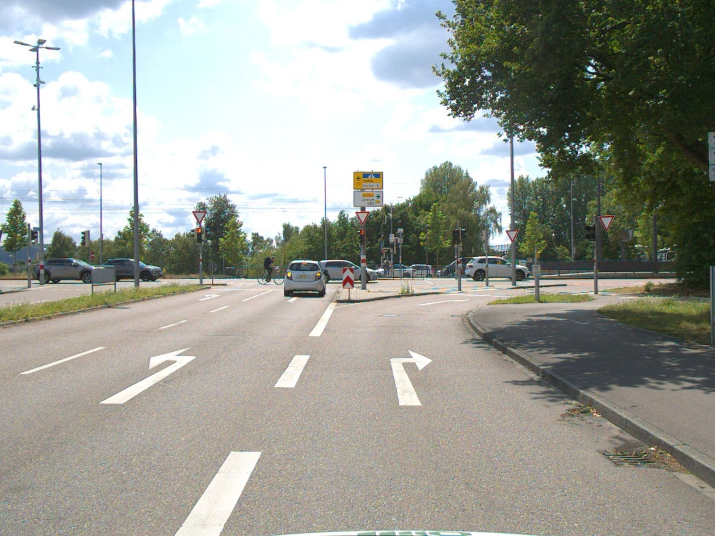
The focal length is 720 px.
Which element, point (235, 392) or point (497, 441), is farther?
point (235, 392)

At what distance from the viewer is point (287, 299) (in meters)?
28.2

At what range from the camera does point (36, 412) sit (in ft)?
23.7

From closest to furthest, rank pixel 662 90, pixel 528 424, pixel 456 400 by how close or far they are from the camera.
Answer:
pixel 528 424, pixel 456 400, pixel 662 90

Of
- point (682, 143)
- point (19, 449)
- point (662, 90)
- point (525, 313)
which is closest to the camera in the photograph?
point (19, 449)

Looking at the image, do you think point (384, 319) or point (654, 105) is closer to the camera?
point (654, 105)

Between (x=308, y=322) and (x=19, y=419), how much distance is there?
1143 centimetres

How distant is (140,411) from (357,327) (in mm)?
9989

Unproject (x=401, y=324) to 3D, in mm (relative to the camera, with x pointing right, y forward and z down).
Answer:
(1098, 17845, 1320)

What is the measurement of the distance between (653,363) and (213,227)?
3381cm

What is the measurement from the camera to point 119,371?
384 inches

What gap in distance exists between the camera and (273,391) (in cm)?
845

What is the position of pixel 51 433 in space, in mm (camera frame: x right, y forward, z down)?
(-2639, 6309, 1365)

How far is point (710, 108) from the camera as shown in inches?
508

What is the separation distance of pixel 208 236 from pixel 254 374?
1273 inches

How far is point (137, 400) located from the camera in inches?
308

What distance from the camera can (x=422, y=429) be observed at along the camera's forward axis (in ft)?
21.6

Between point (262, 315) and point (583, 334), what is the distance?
376 inches

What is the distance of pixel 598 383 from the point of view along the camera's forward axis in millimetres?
8475

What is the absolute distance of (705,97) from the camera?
505 inches

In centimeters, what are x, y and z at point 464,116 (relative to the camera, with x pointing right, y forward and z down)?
(252, 1686, -339)

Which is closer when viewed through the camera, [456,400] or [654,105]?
[456,400]

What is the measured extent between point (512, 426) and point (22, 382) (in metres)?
5.97
